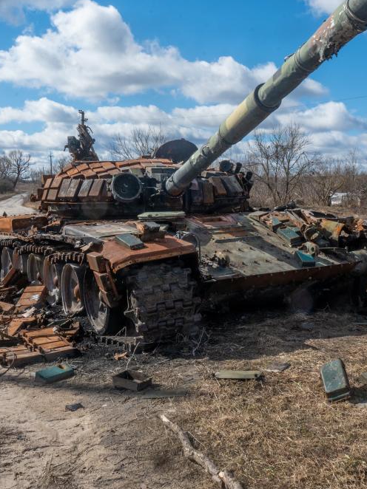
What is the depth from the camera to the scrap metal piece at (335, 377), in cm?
514.1
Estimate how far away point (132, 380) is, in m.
5.594
